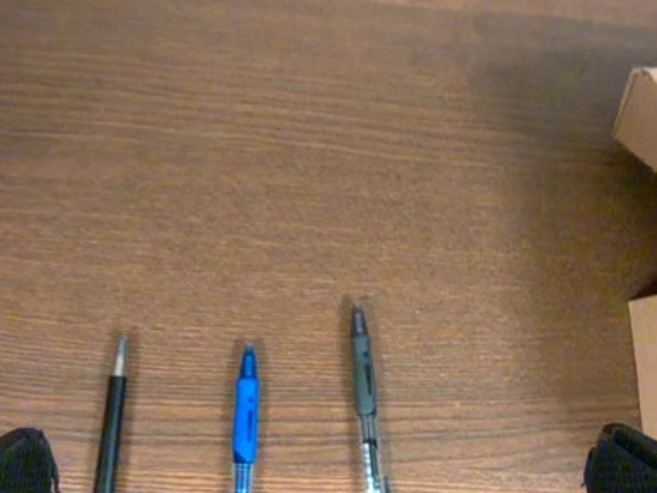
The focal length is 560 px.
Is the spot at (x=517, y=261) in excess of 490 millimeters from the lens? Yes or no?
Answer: no
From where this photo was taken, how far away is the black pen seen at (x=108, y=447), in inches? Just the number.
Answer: 10.6
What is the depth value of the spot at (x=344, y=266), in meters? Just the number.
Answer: 0.307
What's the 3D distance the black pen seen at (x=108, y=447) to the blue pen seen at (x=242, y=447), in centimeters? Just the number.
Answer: 6.6
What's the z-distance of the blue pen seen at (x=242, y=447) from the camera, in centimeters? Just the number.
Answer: 27.0
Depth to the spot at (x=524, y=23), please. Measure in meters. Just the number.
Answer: 0.353
